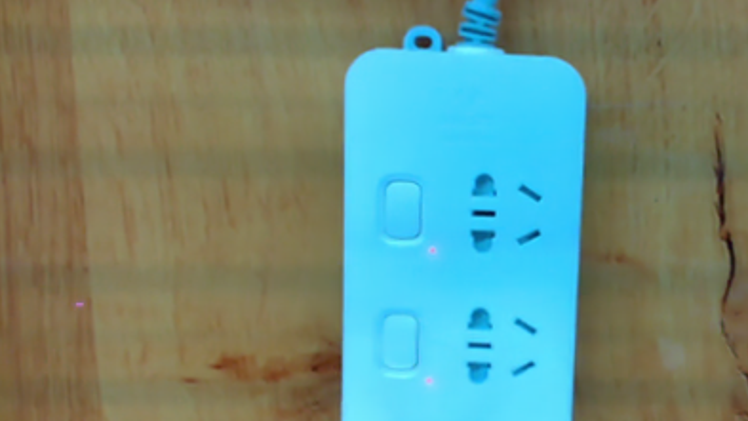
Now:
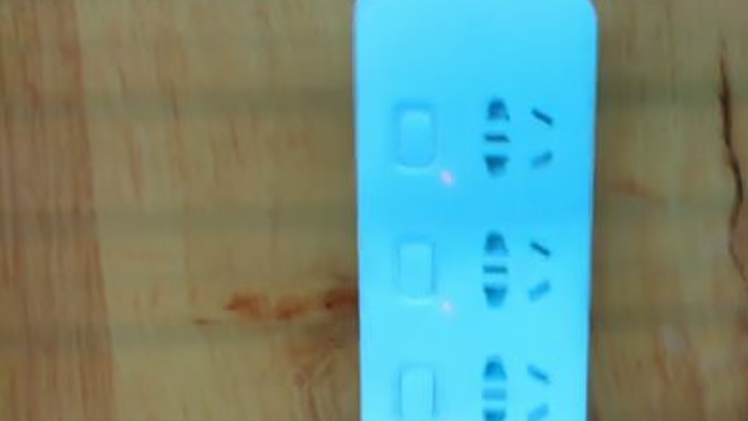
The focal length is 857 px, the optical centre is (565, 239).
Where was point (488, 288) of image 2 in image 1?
[471, 363]
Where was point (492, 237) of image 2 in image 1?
[476, 312]
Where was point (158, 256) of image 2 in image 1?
[148, 313]
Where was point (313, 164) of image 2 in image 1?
[303, 227]
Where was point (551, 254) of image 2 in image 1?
[536, 331]
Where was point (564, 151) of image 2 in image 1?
[551, 228]
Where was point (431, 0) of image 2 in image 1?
[421, 73]
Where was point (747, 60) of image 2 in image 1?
[742, 134]
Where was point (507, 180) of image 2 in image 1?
[493, 255]
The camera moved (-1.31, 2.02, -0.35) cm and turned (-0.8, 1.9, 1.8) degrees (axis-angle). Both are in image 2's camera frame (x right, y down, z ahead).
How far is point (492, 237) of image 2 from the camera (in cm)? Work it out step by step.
Same point in image 1: (476, 312)
Lens distortion: small
With the camera's turn undone = (476, 312) rotated by (0.8, -1.9, -1.8) degrees = (449, 303)
Shift in y = 303 - 237 = 66 px
Pixels from centre = 303 - 239 = 64 px
Depth = (focal length * move down - pixels from centre * move ahead) / shift = (857 * 2.02 - 64 * (-0.35)) / 66 = (1731.14 - (-22.4)) / 66 = 1753.54 / 66 = 26.6 cm
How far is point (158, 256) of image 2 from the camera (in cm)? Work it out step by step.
Same point in image 1: (148, 313)
Lens distortion: small
With the camera's turn undone = (148, 313) rotated by (0.8, -1.9, -1.8) degrees = (115, 316)
Shift in y = 316 - 256 = 60 px
Pixels from centre = 316 - 239 = 77 px
Depth = (focal length * move down - pixels from centre * move ahead) / shift = (857 * 2.02 - 77 * (-0.35)) / 60 = (1731.14 - (-26.95)) / 60 = 1758.09 / 60 = 29.3 cm
